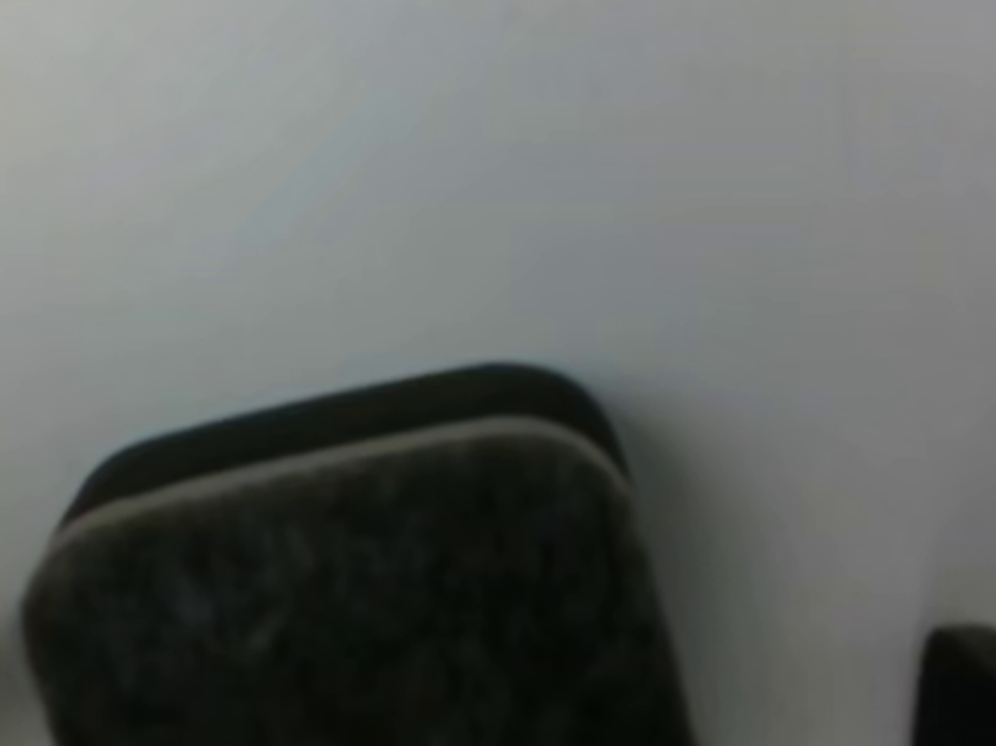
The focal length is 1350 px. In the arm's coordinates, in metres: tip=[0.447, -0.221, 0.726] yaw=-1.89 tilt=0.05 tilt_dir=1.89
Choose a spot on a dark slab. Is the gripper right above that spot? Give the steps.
Dark slab: at (367, 648)
Spot straight below the gripper: (415, 711)
Offset right in the image: about -0.003 m
Offset up in the image: about 0.017 m
Image right, in the arm's axes = (cos(yaw), sin(yaw)) = (cos(-1.89), sin(-1.89)) = (-0.314, -0.949)
Image up, in the arm's axes = (-sin(yaw), cos(yaw)) = (0.949, -0.314)
Move = offset right * image right + offset up * image up = -0.003 * (-0.314, -0.949) + 0.017 * (0.949, -0.314) = (0.017, -0.002) m
Goal = tip + move = (0.447, -0.221) + (0.017, -0.002) = (0.464, -0.223) m
Distance to move = sqrt(0.017^2 + (-0.002)^2) = 0.017 m
Lined up (within 0.02 m)? 0.017 < 0.02, so yes
